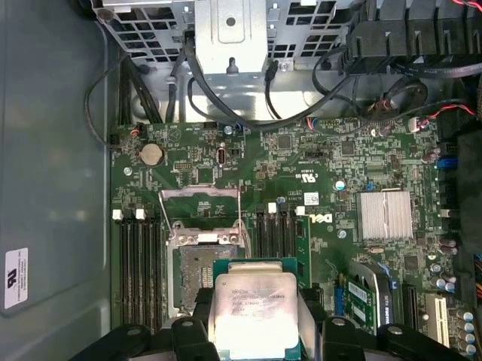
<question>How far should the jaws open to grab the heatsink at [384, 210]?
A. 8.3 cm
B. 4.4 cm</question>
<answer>B</answer>
